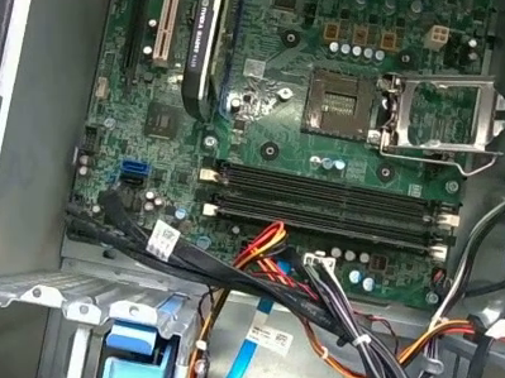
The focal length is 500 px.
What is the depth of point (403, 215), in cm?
31.3
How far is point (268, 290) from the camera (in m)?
0.25
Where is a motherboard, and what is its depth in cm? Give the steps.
Position in the image: (320, 86)
Edge pixels: (102, 42), (501, 127)
Size in pixels = √((501 - 102)² + (127 - 42)²) = 408 px
True size ≈ 25.3 cm
Distance = focal length × true size / size in pixels = 500 × 25.3 / 408 = 31.0 cm
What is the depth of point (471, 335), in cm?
28.0
